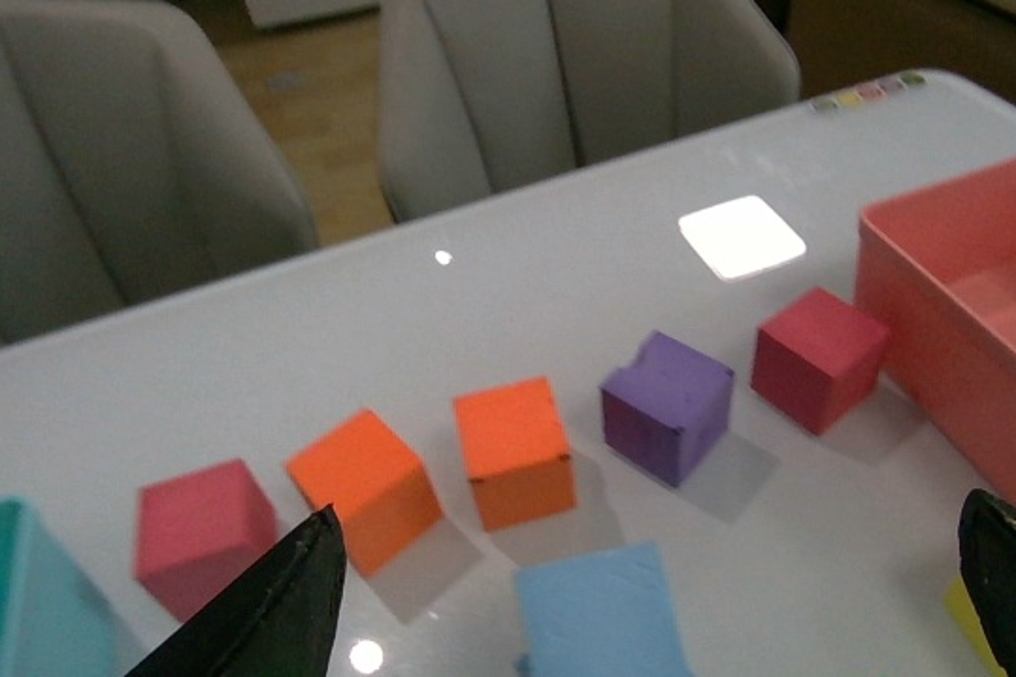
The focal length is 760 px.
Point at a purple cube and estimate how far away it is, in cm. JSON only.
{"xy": [668, 400], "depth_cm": 43.9}
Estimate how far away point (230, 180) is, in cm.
71.6
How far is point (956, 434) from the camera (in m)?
0.466
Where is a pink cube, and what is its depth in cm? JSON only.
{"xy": [208, 519], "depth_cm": 40.3}
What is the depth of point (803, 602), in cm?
41.3
